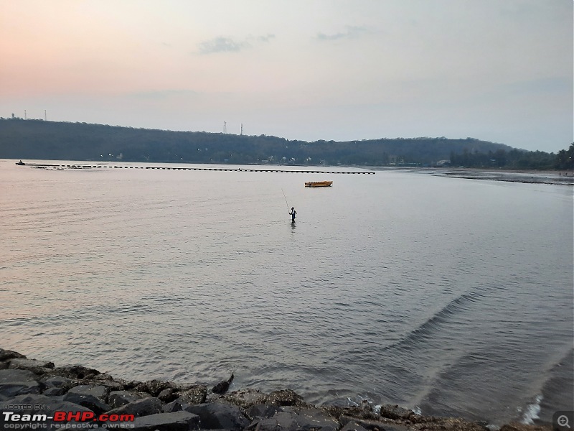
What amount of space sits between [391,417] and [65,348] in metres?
9.09

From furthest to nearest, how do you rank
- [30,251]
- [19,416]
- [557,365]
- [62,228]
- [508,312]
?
1. [62,228]
2. [30,251]
3. [508,312]
4. [557,365]
5. [19,416]

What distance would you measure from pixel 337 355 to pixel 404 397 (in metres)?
2.49

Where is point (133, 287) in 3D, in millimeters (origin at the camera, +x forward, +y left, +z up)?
(17234, 6612, -3098)

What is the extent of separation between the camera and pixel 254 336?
41.3 ft

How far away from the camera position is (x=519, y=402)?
358 inches

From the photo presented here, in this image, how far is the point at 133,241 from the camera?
27.2 m

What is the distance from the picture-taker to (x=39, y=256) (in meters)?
22.2

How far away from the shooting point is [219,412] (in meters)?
7.30

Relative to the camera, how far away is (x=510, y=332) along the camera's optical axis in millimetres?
13094

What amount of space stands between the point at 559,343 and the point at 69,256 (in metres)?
23.0

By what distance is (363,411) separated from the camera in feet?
27.6

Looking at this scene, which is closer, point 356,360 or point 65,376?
point 65,376

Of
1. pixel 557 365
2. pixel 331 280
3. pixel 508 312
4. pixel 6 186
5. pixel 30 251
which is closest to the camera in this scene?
pixel 557 365

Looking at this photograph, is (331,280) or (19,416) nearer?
(19,416)

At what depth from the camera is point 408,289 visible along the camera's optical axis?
17734 mm

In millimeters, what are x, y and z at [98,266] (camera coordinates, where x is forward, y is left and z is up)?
(20453, 9603, -2616)

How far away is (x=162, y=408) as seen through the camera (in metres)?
7.59

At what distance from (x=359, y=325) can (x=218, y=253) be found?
12.6 metres

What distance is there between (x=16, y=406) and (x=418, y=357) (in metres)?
9.56

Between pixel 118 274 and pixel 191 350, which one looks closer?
pixel 191 350

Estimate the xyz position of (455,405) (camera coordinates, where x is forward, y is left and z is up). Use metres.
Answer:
(8.98, -3.78, -4.25)

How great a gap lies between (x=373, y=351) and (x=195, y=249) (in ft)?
52.5
